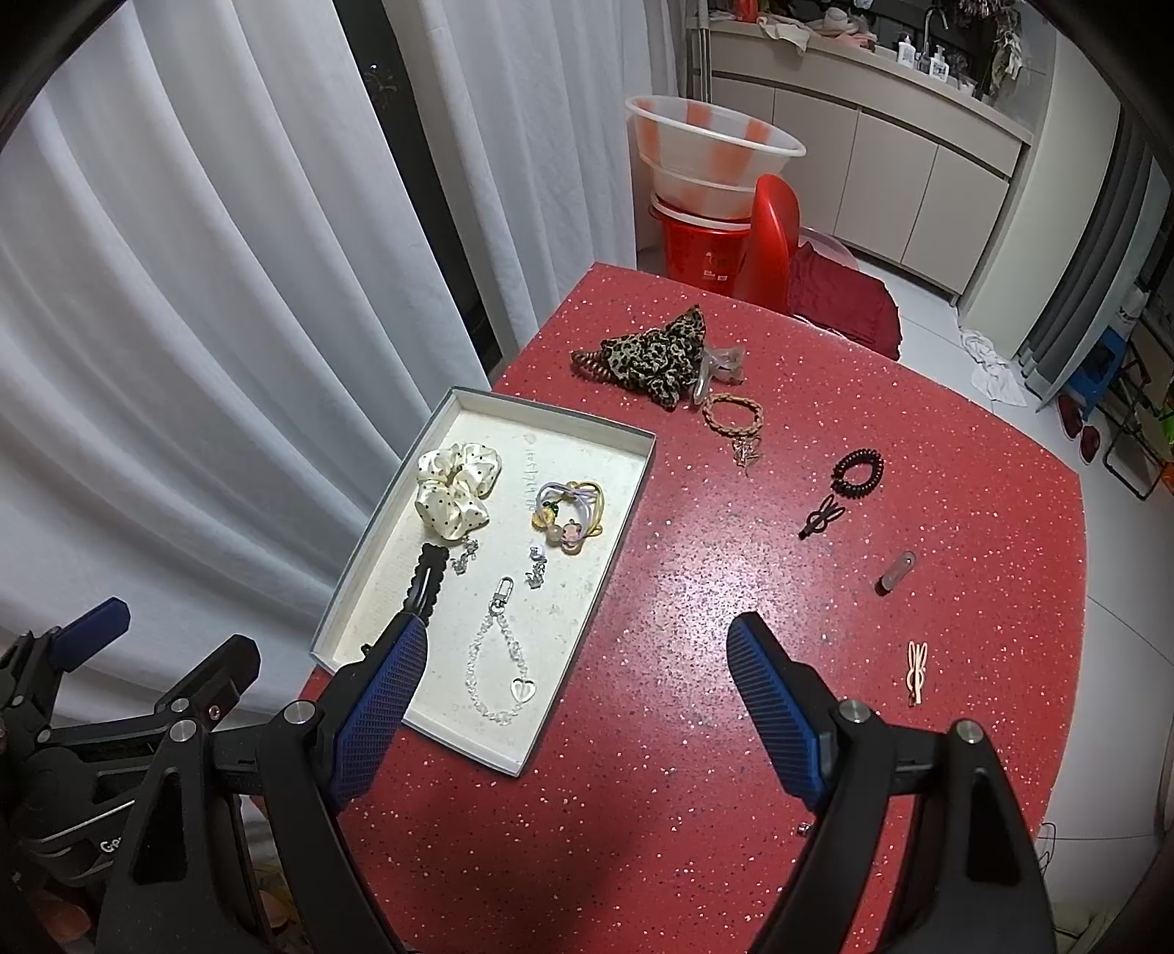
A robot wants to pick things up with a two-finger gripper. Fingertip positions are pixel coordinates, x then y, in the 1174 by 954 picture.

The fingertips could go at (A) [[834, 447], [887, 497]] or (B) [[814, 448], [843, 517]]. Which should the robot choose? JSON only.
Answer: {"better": "A", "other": "slips"}

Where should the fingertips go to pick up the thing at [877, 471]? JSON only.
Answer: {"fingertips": [[843, 448], [872, 503]]}

